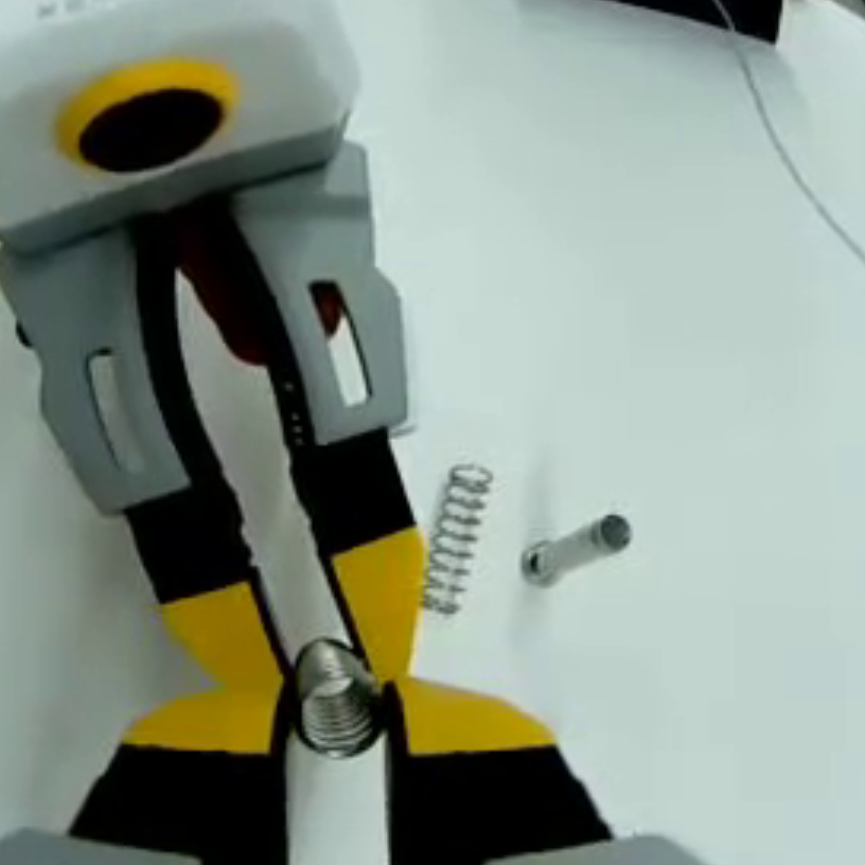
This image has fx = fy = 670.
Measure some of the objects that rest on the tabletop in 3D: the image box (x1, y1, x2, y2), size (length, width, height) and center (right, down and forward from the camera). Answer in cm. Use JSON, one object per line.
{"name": "metal bolt", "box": [522, 512, 633, 588], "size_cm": [1.4, 1.2, 5.9], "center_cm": [4.5, 4.0, 21.6]}

